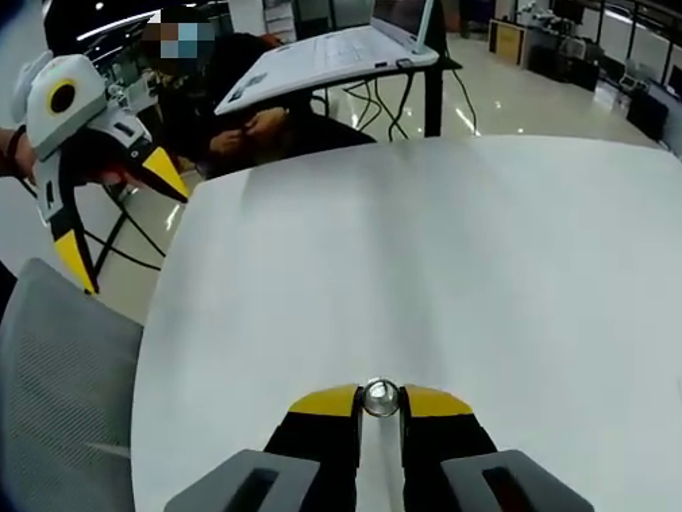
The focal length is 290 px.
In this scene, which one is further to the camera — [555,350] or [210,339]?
[210,339]

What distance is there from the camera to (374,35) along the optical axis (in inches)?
14.33

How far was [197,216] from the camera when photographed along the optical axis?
376mm

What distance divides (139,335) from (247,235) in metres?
0.18

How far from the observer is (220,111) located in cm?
28.2

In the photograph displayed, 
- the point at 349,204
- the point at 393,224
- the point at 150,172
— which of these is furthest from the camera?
the point at 349,204

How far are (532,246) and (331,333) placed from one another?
223 mm

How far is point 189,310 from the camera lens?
0.902 feet

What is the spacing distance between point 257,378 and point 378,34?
0.51 meters

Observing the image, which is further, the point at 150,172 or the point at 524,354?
the point at 524,354

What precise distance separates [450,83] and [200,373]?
351.9 centimetres

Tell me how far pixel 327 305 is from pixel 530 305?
185mm

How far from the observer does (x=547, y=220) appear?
0.885 feet

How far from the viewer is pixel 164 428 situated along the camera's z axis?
7.65 inches

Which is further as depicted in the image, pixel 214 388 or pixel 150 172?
pixel 214 388

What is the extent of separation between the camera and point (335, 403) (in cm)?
9.1

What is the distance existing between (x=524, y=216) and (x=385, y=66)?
0.761ft

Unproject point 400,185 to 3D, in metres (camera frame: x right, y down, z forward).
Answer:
(0.072, -0.087, 0.341)

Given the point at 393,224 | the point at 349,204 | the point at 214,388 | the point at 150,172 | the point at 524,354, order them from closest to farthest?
the point at 150,172 < the point at 524,354 < the point at 214,388 < the point at 393,224 < the point at 349,204

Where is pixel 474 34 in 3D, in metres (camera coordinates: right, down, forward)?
(2.587, -4.694, 4.140)

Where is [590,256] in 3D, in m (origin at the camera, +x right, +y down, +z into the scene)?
(0.275, -0.002, 0.228)

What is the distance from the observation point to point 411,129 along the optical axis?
200.2 cm

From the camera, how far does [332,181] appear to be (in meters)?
0.37
